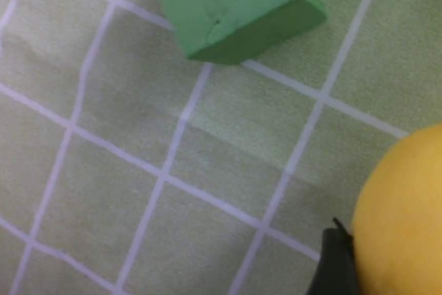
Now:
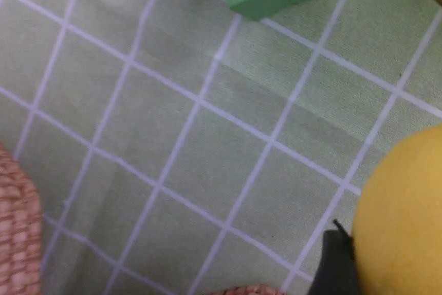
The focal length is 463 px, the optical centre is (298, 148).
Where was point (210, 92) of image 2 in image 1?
[177, 164]
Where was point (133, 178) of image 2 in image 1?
[84, 282]
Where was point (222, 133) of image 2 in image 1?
[197, 218]
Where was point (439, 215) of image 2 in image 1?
moved
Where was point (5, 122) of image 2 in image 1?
out of view
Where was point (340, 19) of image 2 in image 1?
[350, 55]
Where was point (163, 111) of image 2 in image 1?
[118, 191]
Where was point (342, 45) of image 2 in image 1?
[355, 91]
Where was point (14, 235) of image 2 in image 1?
out of view
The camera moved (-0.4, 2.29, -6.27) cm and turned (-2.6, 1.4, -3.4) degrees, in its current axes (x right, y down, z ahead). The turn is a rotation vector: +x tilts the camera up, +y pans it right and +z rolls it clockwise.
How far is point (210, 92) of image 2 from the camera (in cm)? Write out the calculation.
Same point in image 1: (177, 164)
Lens distortion: small
Corrected for the turn = (177, 164) rotated by (2.6, -1.4, 3.4) degrees = (165, 135)
Disparity in x = 165 - 210 = -45 px
Pixels from centre = 165 - 298 = -133 px
Depth = (focal length * move right - pixels from centre * move ahead) / disparity = (463 * (-0.4) - (-133) * (-6.27)) / (-45) = (-185.2 - 833.91) / (-45) = -1019.11 / (-45) = 22.6 cm
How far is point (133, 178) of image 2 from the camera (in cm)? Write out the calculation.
Same point in image 1: (84, 282)
Lens distortion: small
Corrected for the turn = (84, 282) rotated by (2.6, -1.4, 3.4) degrees = (66, 248)
Disparity in y = 248 - 178 = 70 px
Pixels from centre = 248 - 148 = 100 px
Depth = (focal length * move down - pixels from centre * move ahead) / disparity = (463 * 2.29 - 100 * (-6.27)) / 70 = (1060.27 - (-627)) / 70 = 1687.27 / 70 = 24.1 cm
